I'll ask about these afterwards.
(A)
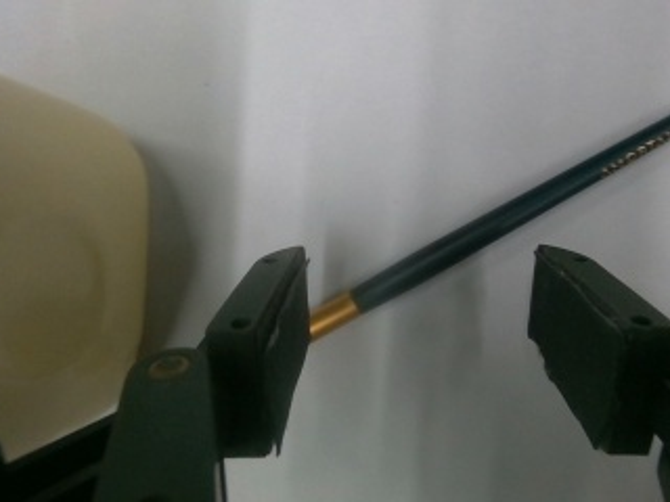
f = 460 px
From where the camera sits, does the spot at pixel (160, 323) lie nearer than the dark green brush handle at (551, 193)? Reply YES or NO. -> NO
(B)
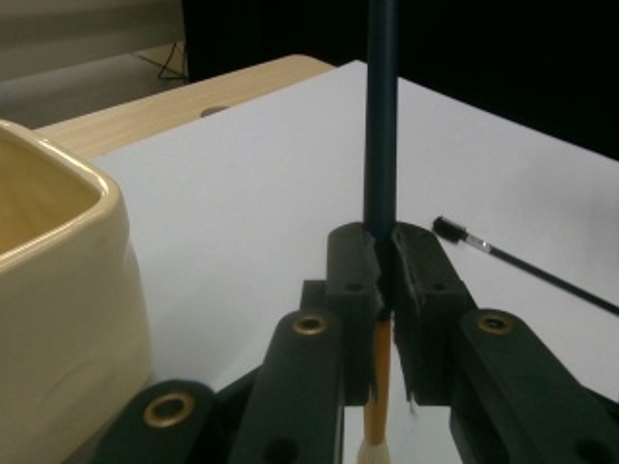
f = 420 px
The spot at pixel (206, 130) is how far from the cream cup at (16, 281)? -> 0.305 metres
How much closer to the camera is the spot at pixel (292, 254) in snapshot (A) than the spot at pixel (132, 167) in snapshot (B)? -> 0.246 metres
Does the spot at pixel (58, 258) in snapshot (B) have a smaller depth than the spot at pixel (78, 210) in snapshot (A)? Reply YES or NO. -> NO
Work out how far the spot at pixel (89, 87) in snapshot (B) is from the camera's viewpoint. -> 1.727 metres
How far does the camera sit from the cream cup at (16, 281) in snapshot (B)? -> 0.118 metres
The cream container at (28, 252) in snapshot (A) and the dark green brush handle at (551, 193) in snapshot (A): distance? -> 0.117 metres
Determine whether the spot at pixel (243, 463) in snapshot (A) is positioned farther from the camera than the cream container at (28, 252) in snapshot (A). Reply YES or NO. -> YES
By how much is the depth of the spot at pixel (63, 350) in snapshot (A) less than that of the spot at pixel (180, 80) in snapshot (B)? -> 1.799 metres
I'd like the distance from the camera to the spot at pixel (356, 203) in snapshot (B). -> 0.346 metres
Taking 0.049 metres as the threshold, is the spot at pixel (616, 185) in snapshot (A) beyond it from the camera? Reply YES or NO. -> YES
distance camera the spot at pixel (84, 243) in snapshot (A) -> 0.105 metres
